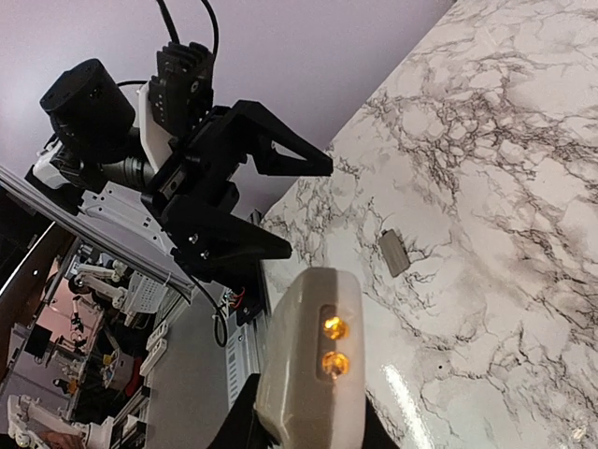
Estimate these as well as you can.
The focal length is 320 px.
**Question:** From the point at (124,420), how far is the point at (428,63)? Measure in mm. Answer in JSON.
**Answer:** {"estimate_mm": 1121}

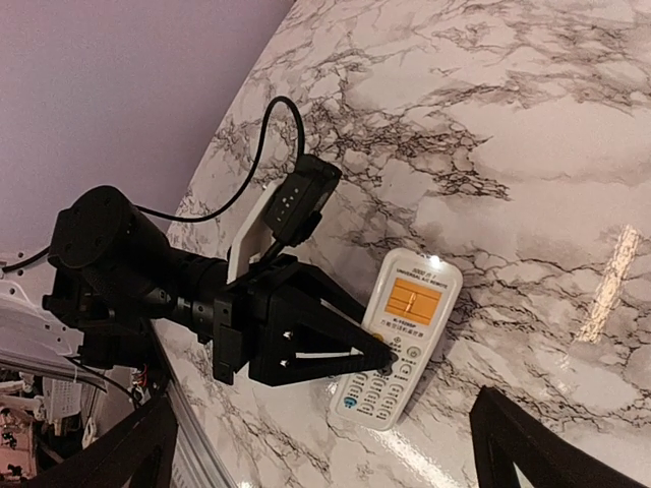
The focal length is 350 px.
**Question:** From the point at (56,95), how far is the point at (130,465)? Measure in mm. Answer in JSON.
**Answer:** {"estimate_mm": 673}

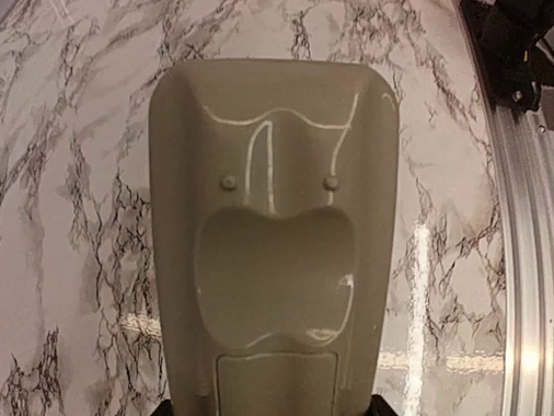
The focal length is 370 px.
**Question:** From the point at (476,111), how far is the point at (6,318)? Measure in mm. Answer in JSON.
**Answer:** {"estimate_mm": 516}

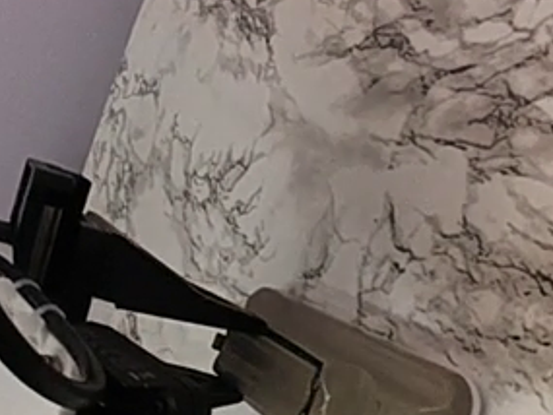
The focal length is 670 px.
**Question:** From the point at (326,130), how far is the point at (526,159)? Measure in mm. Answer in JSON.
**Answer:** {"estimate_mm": 119}

